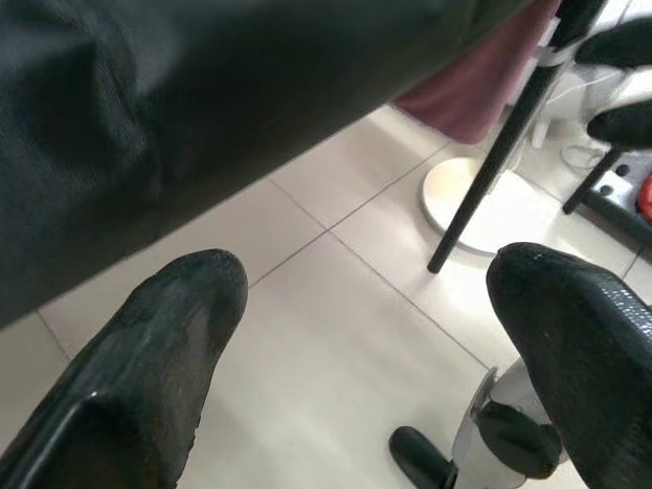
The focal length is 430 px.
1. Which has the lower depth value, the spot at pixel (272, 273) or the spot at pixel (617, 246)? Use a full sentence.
Looking at the spot at pixel (272, 273) and the spot at pixel (617, 246), the camera sits closer to the spot at pixel (272, 273).
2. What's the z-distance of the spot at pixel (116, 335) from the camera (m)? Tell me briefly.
The depth of the spot at pixel (116, 335) is 0.064 m.
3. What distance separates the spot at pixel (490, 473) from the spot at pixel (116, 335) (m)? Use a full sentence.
The distance of the spot at pixel (490, 473) from the spot at pixel (116, 335) is about 0.496 m.
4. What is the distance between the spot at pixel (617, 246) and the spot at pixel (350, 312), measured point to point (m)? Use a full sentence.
A string stretched from the spot at pixel (617, 246) to the spot at pixel (350, 312) would measure 0.676 m.
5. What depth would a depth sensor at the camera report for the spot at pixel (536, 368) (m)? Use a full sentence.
From where the picture was taken, the spot at pixel (536, 368) is about 0.083 m away.
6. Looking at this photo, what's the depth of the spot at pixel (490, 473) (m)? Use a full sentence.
The distance from the camera to the spot at pixel (490, 473) is 0.452 m.
